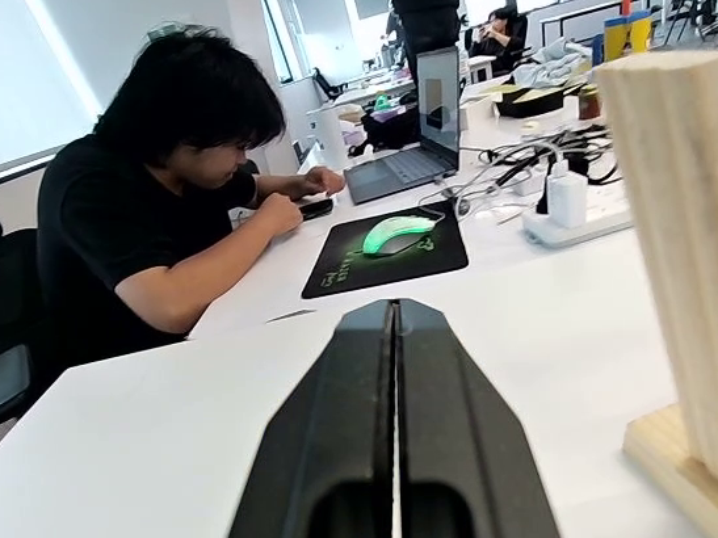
(1) please estimate depth for the person at (x=184, y=214)
Solution: 32 inches.
(2) Find the distance between the spot at pixel (x=208, y=351) and the camera.
Solution: 20 inches.
(3) From the viewpoint of this shot, is the spot at pixel (x=377, y=154) under 21 inches away? (Y/N)
Solution: N.
(4) At what distance from the camera does the spot at pixel (x=248, y=297) appear?
Solution: 25 inches.
